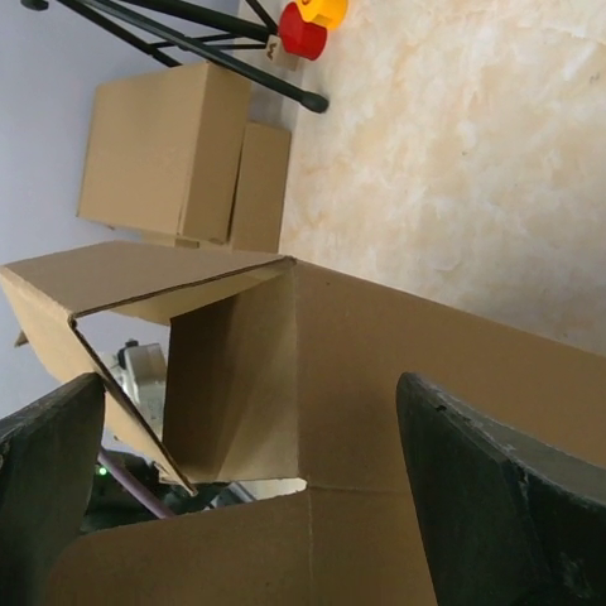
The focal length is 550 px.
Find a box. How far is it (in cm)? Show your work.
Location: (169, 114)
Edge pixels: (151, 231), (177, 67)
Span in the image = √((177 - 151)² + (231 - 67)²) = 166 px
True span ≈ 18.3 cm
Depth = focal length × true span / span in the image = 550 × 18.3 / 166 = 60.6 cm
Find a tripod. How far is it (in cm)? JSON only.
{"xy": [236, 24], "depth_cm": 63.8}
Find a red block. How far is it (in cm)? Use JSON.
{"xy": [303, 37], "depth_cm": 58.1}
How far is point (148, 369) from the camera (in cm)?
35.1
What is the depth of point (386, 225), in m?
0.492
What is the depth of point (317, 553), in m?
0.132
